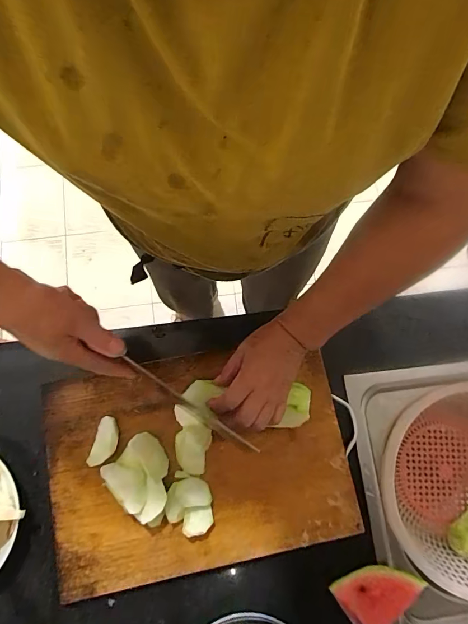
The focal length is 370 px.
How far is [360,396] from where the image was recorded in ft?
1.642

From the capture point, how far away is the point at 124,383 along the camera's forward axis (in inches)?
19.40

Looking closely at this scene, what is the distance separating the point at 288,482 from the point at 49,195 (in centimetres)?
133.3

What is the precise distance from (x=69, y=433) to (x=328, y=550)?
372 mm

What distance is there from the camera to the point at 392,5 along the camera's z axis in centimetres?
13.9

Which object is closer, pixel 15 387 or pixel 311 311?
pixel 311 311

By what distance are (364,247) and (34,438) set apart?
1.595 feet

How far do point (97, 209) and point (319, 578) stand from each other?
1272 mm

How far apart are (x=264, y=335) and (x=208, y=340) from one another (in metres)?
0.118

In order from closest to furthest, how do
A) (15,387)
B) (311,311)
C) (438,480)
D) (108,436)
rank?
(311,311) < (108,436) < (15,387) < (438,480)

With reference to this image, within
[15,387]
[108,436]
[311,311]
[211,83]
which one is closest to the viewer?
[211,83]

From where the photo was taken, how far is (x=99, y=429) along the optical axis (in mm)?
473

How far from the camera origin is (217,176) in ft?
0.732

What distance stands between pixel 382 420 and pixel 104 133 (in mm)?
483

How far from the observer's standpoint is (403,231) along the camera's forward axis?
0.304 metres

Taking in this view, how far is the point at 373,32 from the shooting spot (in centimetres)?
14.7

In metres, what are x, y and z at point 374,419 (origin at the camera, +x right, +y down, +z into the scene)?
(0.195, 0.148, 0.507)

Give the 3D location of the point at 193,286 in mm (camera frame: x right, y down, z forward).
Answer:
(-101, -64, 914)

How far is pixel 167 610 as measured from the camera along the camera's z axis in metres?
0.457

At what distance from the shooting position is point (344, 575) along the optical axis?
464 millimetres

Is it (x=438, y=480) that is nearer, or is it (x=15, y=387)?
(x=15, y=387)

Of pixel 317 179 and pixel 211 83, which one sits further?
pixel 317 179

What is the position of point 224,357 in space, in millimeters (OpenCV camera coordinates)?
(-12, 62, 496)
